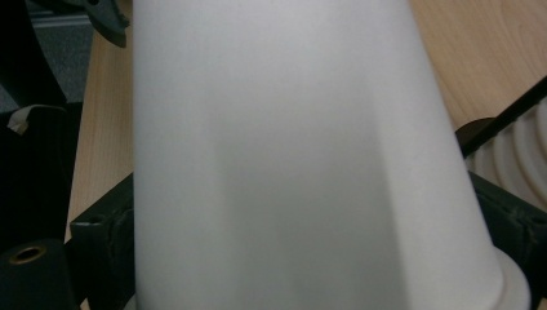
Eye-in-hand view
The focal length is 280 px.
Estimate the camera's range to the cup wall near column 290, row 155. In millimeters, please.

60 mm

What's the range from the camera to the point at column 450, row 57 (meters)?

0.226 m

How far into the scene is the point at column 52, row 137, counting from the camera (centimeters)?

27.2 cm

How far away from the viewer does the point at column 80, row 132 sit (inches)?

6.9 in

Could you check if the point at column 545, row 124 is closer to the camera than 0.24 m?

yes

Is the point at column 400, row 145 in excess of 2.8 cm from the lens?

yes

